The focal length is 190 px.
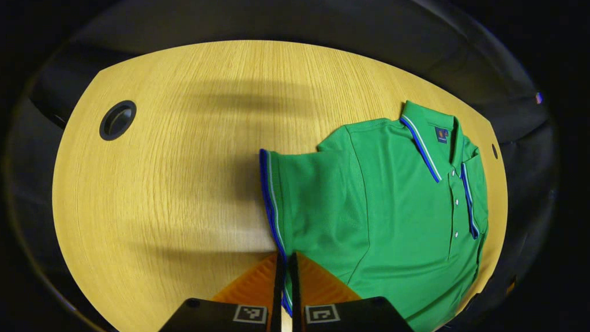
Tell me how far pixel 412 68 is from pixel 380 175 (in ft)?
0.909

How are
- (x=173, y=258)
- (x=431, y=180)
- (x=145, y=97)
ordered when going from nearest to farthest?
(x=173, y=258) < (x=145, y=97) < (x=431, y=180)

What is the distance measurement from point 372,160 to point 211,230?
16.3 cm

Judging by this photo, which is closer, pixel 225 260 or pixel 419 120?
pixel 225 260

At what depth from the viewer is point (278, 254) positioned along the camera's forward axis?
0.429ft

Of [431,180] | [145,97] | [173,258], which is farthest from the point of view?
[431,180]

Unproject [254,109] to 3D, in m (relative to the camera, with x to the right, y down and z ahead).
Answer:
(-0.038, -0.060, 0.164)

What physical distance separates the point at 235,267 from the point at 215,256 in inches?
0.76

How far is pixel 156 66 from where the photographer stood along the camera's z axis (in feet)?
0.518

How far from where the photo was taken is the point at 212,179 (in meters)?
0.139

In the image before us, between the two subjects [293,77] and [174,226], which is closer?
[174,226]

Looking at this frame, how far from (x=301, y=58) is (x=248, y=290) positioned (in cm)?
26.9

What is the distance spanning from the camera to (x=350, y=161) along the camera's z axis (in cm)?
16.6

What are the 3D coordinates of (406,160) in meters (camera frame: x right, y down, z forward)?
(0.127, -0.009, 0.184)

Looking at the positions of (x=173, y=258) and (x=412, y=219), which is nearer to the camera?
(x=173, y=258)

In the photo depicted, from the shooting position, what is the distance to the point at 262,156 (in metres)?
0.150

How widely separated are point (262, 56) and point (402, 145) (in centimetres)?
20.7

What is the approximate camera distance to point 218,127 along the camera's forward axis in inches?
5.99

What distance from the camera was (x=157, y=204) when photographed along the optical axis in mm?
122

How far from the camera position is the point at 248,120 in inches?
6.29

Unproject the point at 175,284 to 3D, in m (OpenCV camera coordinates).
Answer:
(-0.105, 0.115, 0.103)

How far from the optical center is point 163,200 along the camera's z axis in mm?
124

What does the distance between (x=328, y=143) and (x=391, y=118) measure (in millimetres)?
107
